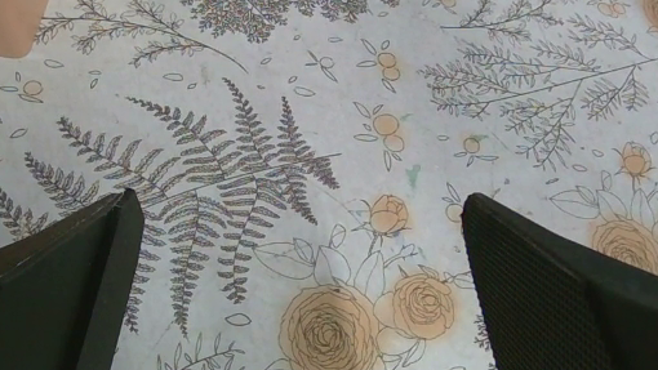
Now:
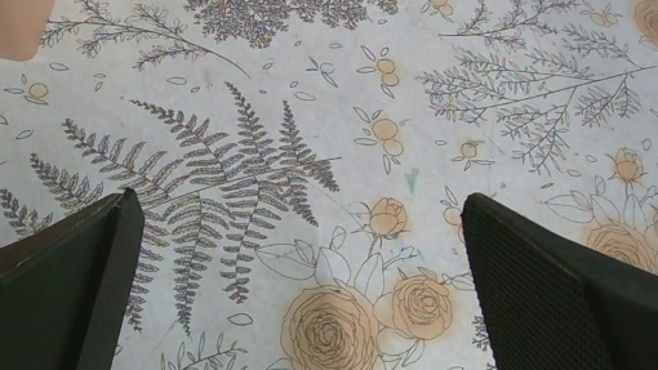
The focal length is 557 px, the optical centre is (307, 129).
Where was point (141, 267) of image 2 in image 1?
[138, 267]
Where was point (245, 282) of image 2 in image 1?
[243, 282]
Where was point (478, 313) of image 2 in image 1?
[479, 313]
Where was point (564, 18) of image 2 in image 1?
[570, 9]
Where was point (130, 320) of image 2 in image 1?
[127, 321]
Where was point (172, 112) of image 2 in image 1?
[168, 109]
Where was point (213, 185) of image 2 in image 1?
[210, 183]
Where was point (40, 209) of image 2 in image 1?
[35, 209]
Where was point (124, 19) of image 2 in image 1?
[120, 15]
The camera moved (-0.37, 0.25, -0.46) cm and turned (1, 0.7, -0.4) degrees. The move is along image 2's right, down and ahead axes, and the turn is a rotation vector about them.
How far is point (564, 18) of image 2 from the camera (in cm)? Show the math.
Same point in image 1: (570, 9)
Lens distortion: small
Without the rotation = (570, 9) rotated by (-1, -0.7, 0.4) degrees = (562, 22)
Disparity in y = 22 - 18 = 4 px, too small to triangulate
Depth ≈ 32.9 cm
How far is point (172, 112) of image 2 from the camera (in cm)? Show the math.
Same point in image 1: (168, 109)
Lens distortion: small
Without the rotation = (168, 109) rotated by (-1, -0.7, 0.4) degrees = (161, 118)
Disparity in x = 161 - 172 = -11 px
Pixels from centre = 161 - 307 = -146 px
Depth = (focal length · move right - pixels from centre · move ahead) / disparity = (557 · (-0.37) - (-146) · (-0.46)) / (-11) = (-206.09 - 67.16) / (-11) = -273.25 / (-11) = 24.8 cm
